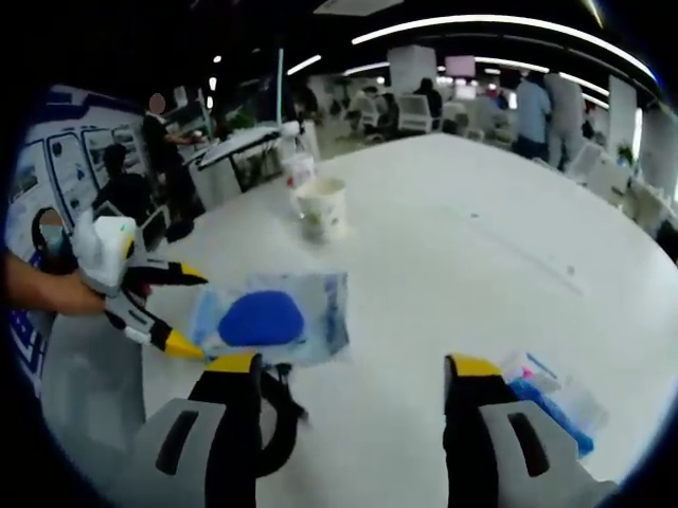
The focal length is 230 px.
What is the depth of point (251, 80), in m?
3.443
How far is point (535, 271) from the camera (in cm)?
23.3
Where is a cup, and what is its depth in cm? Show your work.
Position in the image: (319, 214)
Endpoints: (300, 209), (345, 208)
Size in pixels = √((345 - 300)² + (209 - 208)²) = 45 px
Actual size ≈ 6.3 cm
Depth = focal length · actual size / size in pixels = 230 · 6.3 / 45 = 32.2 cm
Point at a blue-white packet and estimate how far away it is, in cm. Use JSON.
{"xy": [319, 295], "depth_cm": 25.5}
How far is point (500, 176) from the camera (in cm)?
46.8
